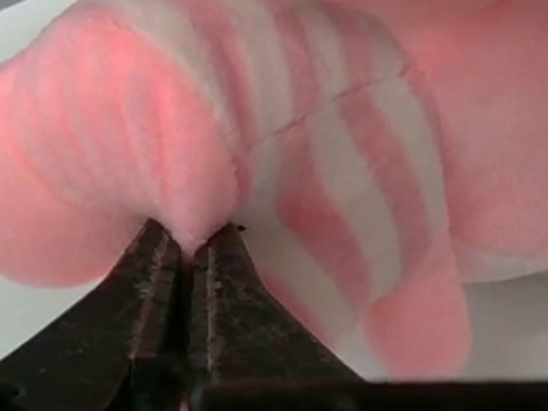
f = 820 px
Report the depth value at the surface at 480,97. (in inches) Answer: About 6.9 inches.
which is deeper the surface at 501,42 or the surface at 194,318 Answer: The surface at 501,42.
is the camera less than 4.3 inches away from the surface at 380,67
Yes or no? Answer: No.
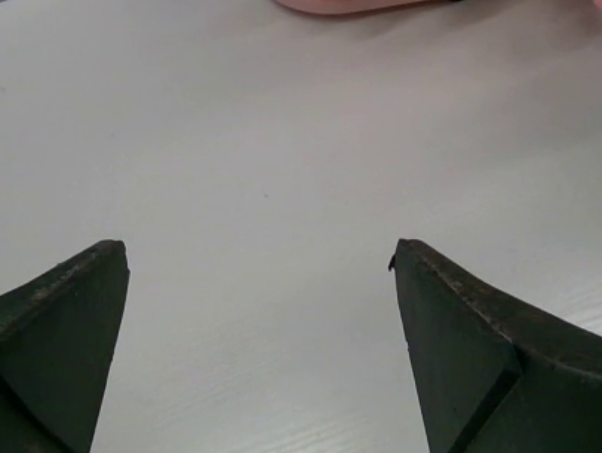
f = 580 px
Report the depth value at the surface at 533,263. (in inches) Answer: About 15.5 inches.
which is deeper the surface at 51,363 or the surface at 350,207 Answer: The surface at 350,207.
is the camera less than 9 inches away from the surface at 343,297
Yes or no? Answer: No.
